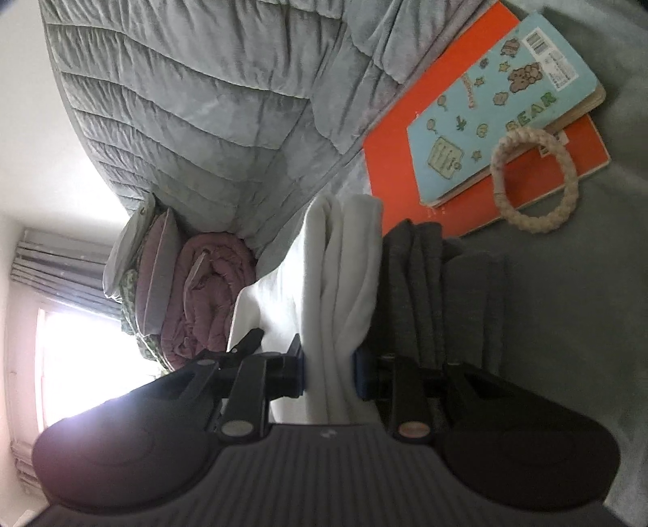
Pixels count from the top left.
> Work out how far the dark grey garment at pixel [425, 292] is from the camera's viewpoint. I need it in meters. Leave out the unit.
0.136
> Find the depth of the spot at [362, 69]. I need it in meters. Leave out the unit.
0.257
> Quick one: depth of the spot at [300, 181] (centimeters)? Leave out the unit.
48.0
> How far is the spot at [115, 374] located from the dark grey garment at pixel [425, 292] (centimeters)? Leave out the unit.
290.5
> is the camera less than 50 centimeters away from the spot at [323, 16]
Yes.
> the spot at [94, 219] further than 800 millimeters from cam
Yes.
